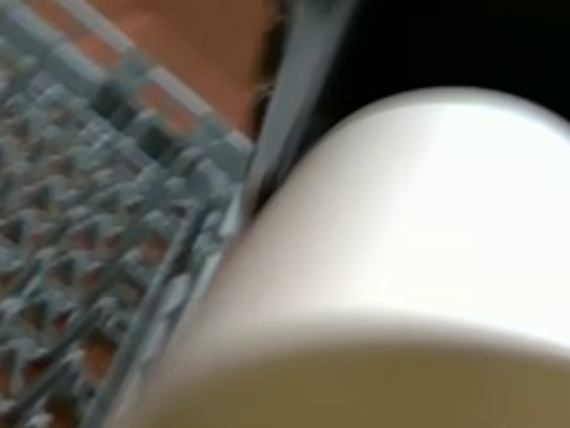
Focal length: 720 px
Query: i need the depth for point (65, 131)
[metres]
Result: That's 0.646 m.
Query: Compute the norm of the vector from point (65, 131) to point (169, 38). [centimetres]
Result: Just about 31.8 cm.
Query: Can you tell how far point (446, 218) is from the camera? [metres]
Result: Estimated at 0.104 m.
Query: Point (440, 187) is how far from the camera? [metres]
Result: 0.111 m from the camera.
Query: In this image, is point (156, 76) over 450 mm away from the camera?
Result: Yes
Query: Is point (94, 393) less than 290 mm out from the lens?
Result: No
